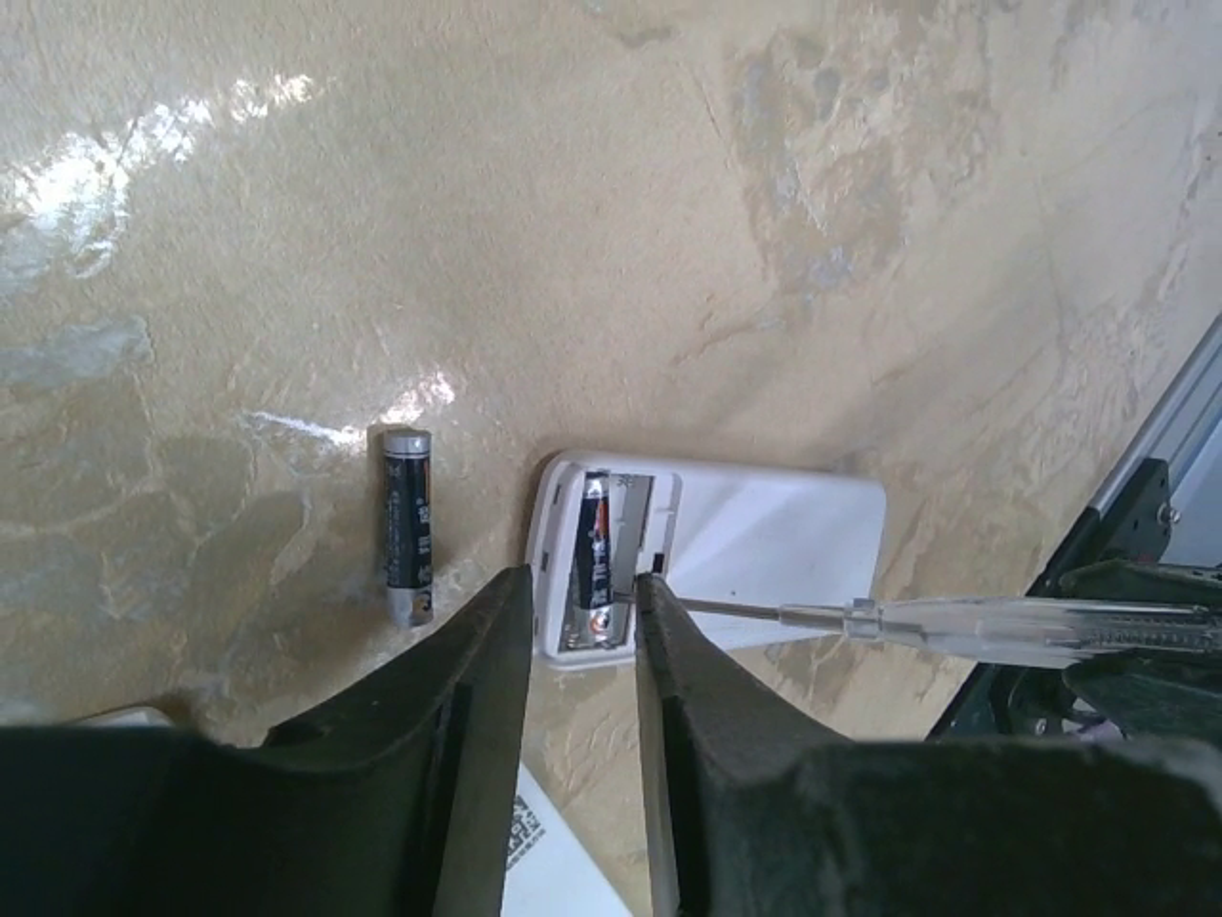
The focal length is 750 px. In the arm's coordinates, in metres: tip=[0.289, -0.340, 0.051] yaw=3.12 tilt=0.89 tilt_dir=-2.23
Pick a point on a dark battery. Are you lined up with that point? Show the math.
Dark battery: at (405, 447)
Where the gripper would land if lowered straight down: (490, 543)
Offset right in the picture ≈ -0.024 m
Offset up in the picture ≈ 0.026 m
Picture right, in the arm's axes = (cos(yaw), sin(yaw)) = (cos(3.12), sin(3.12)) = (-1.000, 0.022)
Picture up, in the arm's axes = (-sin(yaw), cos(yaw)) = (-0.022, -1.000)
Move = offset right × picture right + offset up × picture up = -0.024 × (-1.000, 0.022) + 0.026 × (-0.022, -1.000) = (0.023, -0.027) m
Target = tip + move = (0.289, -0.340) + (0.023, -0.027) = (0.312, -0.367) m
Distance to move = √(0.023² + (-0.027)²) = 0.035 m
Lined up (within 0.02 m)? 0.035 ≥ 0.02, so no
